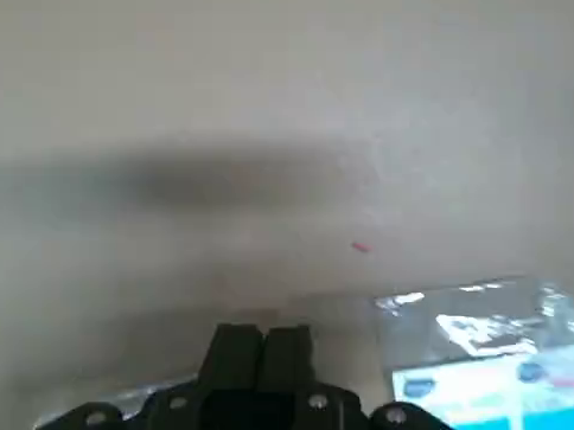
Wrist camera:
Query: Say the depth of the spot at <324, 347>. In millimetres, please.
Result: 198 millimetres
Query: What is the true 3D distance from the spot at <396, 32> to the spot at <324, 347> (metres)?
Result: 0.136 metres
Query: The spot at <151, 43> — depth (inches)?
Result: 7.4 inches
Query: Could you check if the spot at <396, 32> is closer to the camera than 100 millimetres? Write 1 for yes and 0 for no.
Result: 0
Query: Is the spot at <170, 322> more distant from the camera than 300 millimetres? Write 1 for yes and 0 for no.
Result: 0
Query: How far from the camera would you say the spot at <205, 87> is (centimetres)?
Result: 19.0 centimetres
